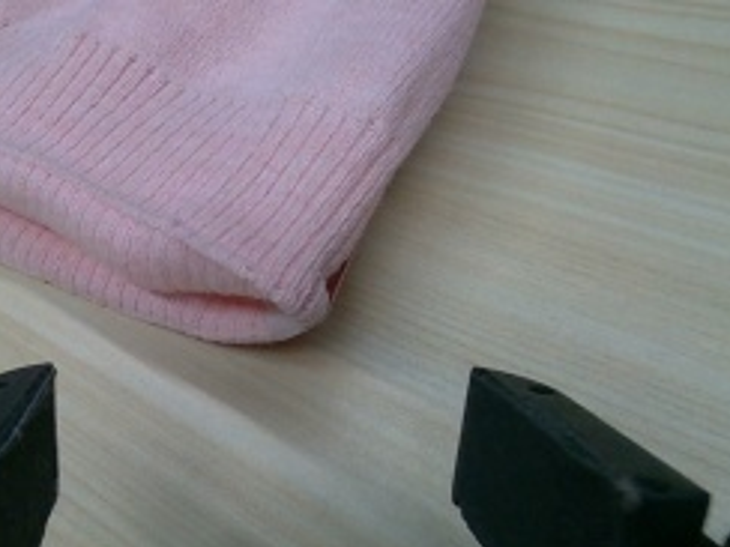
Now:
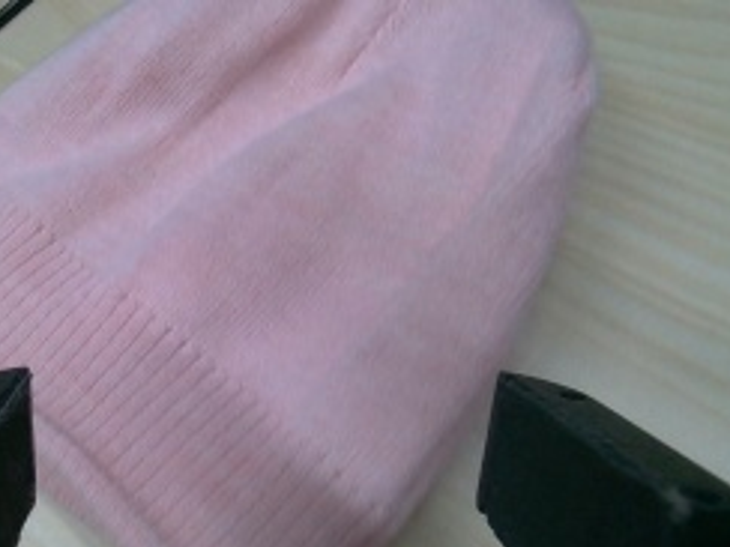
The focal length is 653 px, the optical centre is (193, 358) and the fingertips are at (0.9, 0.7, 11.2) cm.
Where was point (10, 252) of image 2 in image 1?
out of view
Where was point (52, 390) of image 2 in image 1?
[15, 130]
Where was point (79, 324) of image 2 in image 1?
[40, 69]
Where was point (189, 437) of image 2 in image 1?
[167, 138]
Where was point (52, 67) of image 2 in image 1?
out of view
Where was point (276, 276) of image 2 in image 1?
[242, 0]
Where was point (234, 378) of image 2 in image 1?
[206, 94]
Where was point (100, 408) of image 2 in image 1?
[67, 136]
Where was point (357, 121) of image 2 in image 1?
out of view
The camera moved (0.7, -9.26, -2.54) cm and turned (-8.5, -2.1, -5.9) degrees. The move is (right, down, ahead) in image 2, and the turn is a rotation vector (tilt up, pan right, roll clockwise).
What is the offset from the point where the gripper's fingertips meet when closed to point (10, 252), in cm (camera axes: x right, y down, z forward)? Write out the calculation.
Same point in image 1: out of view, so can't triangulate
Depth by eye ≈ 19.9 cm
Right of the camera = (x - centre x) × depth / focal length = (10 - 193) × 19.9 / 653 = -5.6 cm
Down from the camera = (y - centre y) × depth / focal length = (252 - 358) × 19.9 / 653 = -3.2 cm
From the fingertips = (right, down, depth) - fingertips = (-5.6, -3.2, 19.9) - (0.9, 0.7, 11.2) = (-6.5, -3.9, 8.7) cm
Between the fingers? no
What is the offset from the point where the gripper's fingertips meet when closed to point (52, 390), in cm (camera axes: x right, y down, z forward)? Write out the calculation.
Same point in image 1: (15, 130)
Lens distortion: small
Corrected for the turn = (15, 130) rotated by (8.5, 2.1, 5.9) degrees = (60, 0)
Parallax in y = 0 - 390 = -390 px
Pixels from centre = 0 - 358 = -358 px
Depth = (focal length × move down - pixels from centre × move ahead) / parallax = (653 × (-9.26) - (-358) × (-2.54)) / (-390) = (-6046.78 - 909.32) / (-390) = -6956.1 / (-390) = 17.8 cm
Right of the camera = (x - centre x) × depth / focal length = (52 - 193) × 17.8 / 653 = -3.8 cm
Down from the camera = (y - centre y) × depth / focal length = (390 - 358) × 17.8 / 653 = 0.9 cm
From the fingertips = (right, down, depth) - fingertips = (-3.8, 0.9, 17.8) - (0.9, 0.7, 11.2) = (-4.7, 0.2, 6.6) cm
Between the fingers? no
